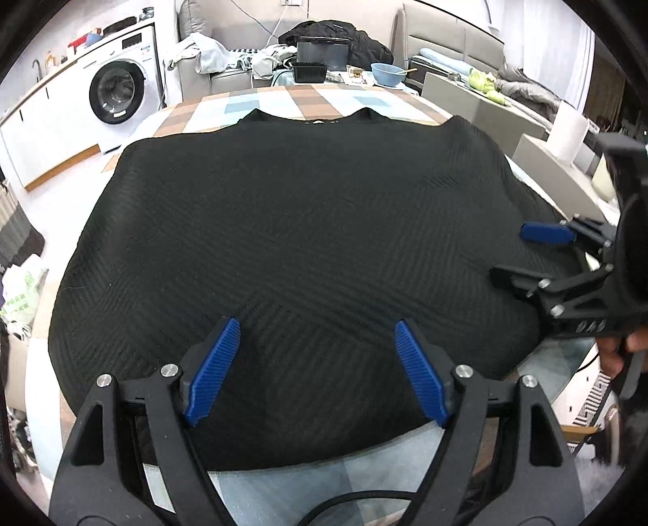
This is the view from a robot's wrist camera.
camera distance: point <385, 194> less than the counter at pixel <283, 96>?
yes
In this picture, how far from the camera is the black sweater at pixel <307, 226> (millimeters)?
186 millimeters
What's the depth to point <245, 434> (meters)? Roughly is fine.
0.09 meters
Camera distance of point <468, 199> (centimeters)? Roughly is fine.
22 centimeters
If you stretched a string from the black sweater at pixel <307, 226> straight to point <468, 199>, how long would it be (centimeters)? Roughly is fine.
18 centimeters
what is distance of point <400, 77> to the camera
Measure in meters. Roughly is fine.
1.16 meters
